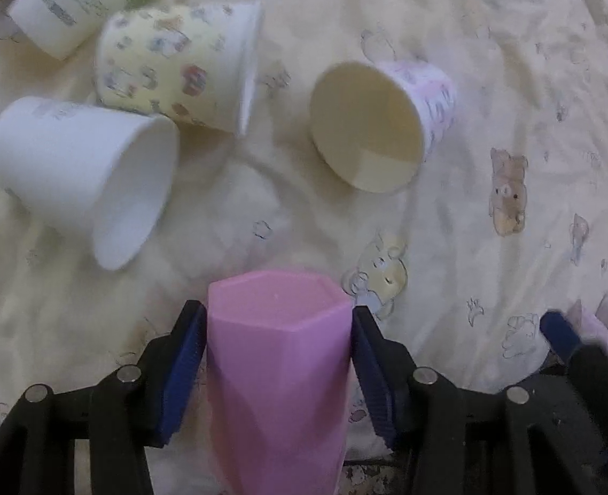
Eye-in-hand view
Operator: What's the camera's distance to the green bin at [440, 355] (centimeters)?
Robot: not visible
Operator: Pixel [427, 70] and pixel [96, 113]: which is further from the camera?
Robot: pixel [427, 70]
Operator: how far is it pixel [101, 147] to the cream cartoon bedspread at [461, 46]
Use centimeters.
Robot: 26.4 cm
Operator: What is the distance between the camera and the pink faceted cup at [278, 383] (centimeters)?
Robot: 10.0 cm
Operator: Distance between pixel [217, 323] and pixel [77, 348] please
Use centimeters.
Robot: 9.7 cm
